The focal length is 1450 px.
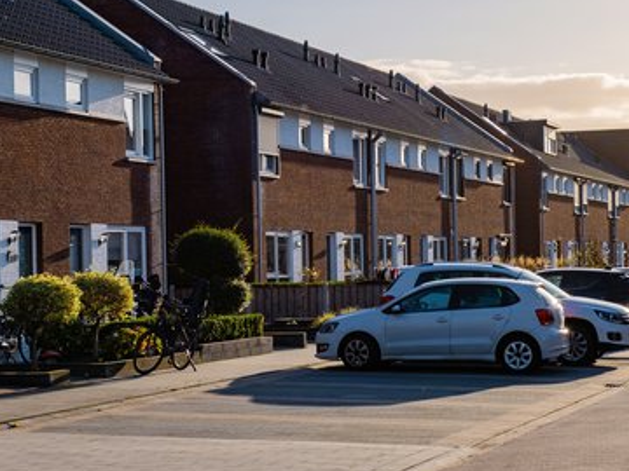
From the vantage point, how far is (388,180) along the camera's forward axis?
46.0m

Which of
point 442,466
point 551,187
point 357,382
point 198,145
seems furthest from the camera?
point 551,187

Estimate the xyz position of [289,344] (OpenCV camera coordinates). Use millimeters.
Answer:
(-502, 2161, 28820)

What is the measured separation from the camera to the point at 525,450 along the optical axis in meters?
13.3

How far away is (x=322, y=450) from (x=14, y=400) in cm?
633

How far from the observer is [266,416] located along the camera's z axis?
16.4 meters

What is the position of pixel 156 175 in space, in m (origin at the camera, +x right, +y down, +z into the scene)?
(-3.45, -1.31, 31.58)

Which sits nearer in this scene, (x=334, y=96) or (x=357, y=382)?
(x=357, y=382)

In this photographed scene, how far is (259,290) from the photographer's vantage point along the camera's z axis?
32.7m

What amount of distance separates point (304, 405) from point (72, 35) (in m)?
13.9

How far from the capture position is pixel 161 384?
65.9 feet

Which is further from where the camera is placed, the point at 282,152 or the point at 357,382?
the point at 282,152

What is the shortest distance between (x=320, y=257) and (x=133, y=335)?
1878cm

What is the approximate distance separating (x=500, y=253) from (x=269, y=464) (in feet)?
156

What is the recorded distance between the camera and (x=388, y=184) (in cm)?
4601

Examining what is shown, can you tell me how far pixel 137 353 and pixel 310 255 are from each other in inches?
741

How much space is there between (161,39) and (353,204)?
830 centimetres

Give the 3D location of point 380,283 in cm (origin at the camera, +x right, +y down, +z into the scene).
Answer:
(158, 116, 3508)

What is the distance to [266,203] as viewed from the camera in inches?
1467

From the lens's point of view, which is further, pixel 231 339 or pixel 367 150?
pixel 367 150

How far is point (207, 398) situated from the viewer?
1855 cm

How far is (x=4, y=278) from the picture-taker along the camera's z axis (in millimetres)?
25391

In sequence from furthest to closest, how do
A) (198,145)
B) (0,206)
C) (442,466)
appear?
(198,145) → (0,206) → (442,466)
